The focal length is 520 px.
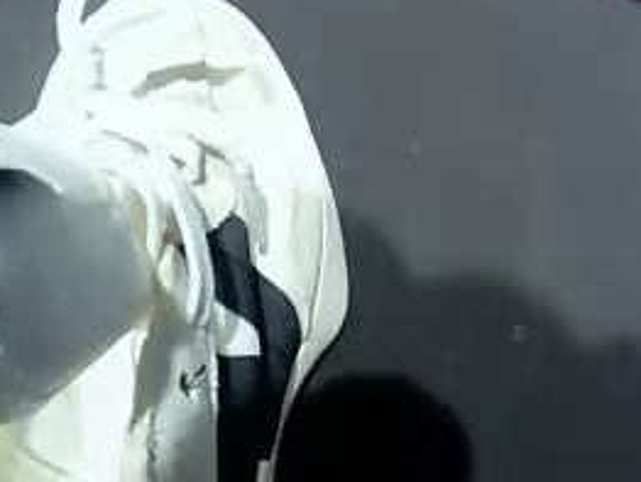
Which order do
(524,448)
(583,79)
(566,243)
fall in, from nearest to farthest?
(524,448) < (566,243) < (583,79)

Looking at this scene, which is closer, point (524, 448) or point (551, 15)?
point (524, 448)

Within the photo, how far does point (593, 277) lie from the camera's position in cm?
19.1

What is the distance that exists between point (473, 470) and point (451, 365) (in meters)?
0.04

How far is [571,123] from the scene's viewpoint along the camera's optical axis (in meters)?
0.21

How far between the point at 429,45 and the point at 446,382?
0.474 ft

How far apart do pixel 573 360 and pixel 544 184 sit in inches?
2.74

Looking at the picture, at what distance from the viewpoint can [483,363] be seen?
7.20 inches

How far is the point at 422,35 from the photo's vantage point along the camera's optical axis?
0.23m

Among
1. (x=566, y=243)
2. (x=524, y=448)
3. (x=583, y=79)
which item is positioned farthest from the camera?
(x=583, y=79)

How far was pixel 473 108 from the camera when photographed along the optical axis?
0.699 ft

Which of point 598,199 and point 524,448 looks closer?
point 524,448

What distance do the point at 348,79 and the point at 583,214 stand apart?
112 mm

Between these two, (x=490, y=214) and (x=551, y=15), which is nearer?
(x=490, y=214)

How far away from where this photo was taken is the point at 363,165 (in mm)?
206

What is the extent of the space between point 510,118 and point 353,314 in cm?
11.0

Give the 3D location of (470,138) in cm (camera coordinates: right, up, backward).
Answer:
(6.4, 4.4, -20.9)

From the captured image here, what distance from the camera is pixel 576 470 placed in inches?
6.68

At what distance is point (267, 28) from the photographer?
22.9cm

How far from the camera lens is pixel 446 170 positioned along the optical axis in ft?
0.67

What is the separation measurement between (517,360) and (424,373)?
0.122ft

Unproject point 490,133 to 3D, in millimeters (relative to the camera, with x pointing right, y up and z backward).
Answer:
(73, 47, -209)

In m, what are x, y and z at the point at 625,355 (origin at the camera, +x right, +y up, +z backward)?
(0.127, -0.037, -0.182)
